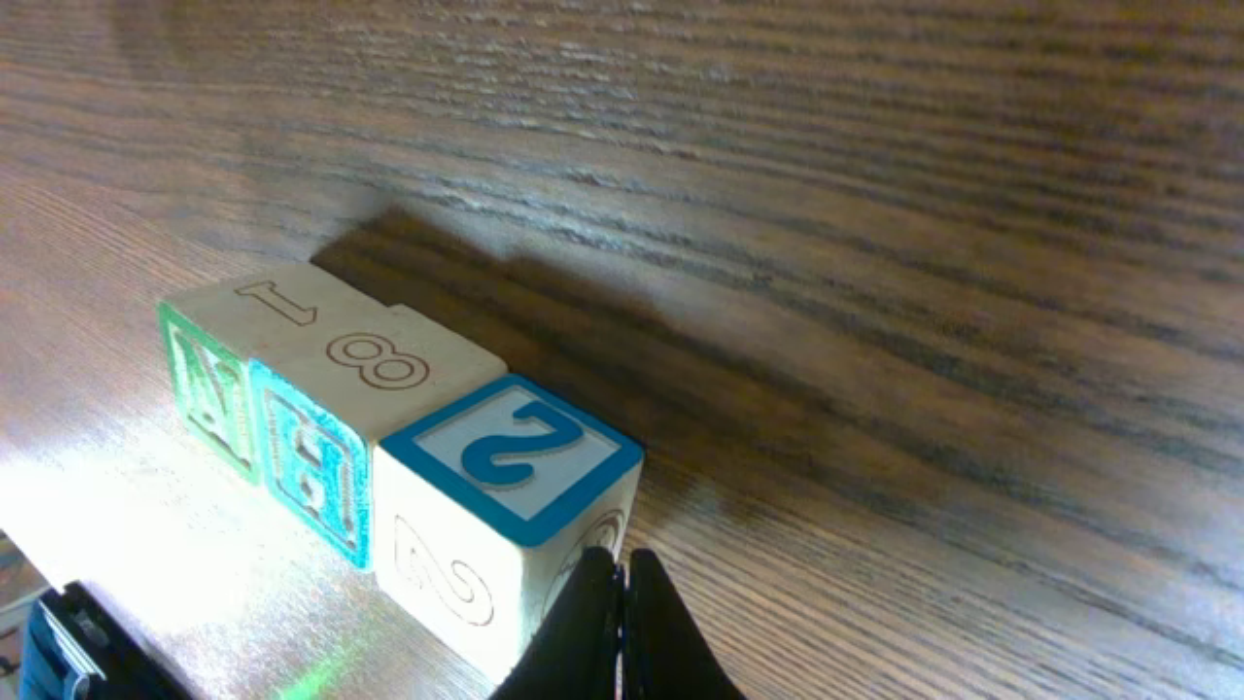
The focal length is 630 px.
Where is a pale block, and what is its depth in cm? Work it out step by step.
Position in the image: (508, 475)
Edge pixels: (404, 605), (577, 408)
Size in the image = √((577 − 404)² + (605 − 408)²) = 262 px
Physical size ≈ 4.0 cm
Distance from the camera = focal length × physical size ÷ size in the image = 630 × 4.0 ÷ 262 = 9.6 cm
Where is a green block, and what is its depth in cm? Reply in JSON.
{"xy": [208, 370], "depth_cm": 11.0}
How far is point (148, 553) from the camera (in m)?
0.300
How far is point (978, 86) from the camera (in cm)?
6.2
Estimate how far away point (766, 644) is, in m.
0.101
